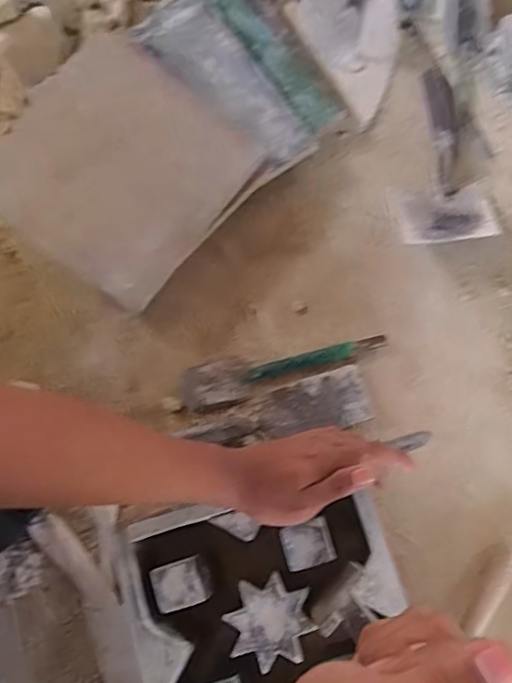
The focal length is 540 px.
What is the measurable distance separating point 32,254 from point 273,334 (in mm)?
314

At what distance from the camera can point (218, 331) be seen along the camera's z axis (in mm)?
676

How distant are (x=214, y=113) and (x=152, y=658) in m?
0.598

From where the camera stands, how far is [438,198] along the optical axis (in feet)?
2.249

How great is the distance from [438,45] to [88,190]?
514 millimetres

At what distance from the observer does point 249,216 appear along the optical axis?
28.24 inches

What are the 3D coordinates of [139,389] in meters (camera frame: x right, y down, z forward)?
(-0.137, 0.061, 0.654)

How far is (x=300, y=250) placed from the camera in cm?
70.1

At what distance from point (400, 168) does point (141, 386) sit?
43.2 cm

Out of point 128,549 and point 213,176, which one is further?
point 213,176

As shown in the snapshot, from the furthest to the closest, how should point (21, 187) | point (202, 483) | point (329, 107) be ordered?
1. point (329, 107)
2. point (21, 187)
3. point (202, 483)

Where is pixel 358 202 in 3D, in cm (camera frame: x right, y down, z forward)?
(13.4, -17.7, 71.5)

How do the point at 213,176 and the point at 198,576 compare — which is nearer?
the point at 198,576

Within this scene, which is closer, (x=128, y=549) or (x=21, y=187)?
(x=128, y=549)

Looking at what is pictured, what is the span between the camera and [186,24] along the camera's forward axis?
2.415 ft

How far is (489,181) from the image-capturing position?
0.699 metres

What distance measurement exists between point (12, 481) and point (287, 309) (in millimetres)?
421

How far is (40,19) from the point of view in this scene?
77.8 cm

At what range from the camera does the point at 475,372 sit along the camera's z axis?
620mm

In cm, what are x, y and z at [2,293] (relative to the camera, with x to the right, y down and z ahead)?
(-30.5, -5.4, 69.6)

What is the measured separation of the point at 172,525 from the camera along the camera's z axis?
0.465 metres

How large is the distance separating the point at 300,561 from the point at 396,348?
0.985ft

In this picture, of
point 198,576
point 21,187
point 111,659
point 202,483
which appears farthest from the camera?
point 21,187
